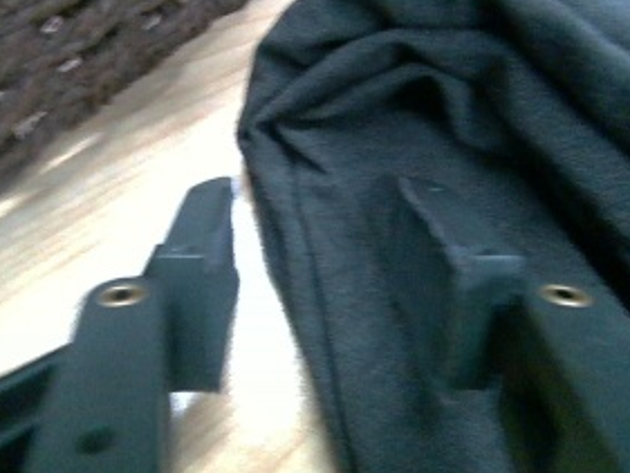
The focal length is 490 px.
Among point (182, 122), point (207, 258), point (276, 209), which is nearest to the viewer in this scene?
point (207, 258)

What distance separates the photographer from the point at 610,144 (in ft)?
0.34

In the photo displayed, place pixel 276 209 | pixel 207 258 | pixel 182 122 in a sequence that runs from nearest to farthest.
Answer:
pixel 207 258
pixel 276 209
pixel 182 122

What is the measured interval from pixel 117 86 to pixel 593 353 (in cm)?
11.6

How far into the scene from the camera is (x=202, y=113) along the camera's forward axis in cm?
11.9

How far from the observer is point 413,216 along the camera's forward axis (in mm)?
89

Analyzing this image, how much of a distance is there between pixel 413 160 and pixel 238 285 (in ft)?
0.17

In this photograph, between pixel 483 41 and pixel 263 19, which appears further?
pixel 263 19

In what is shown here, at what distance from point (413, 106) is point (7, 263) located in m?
0.10

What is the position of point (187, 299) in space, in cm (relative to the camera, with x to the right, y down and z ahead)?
(-2.0, 1.0, 7.4)

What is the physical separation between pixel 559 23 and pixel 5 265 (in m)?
0.13

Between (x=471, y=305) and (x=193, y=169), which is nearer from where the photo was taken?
(x=471, y=305)

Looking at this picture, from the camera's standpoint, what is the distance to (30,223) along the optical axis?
107mm

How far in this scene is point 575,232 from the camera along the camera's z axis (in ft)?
0.35

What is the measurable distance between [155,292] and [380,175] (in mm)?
60

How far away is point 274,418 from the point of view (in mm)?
90

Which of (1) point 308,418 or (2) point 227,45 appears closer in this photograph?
(1) point 308,418

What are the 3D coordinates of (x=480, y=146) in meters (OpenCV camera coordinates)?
(0.038, -0.021, 0.115)

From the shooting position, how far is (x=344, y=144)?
11.3 cm

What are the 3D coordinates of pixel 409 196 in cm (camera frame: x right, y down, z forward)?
(1.8, -0.8, 9.3)

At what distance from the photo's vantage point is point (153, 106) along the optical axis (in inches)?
4.83

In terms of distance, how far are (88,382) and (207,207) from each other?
0.133ft

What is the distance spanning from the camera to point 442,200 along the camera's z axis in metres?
0.09
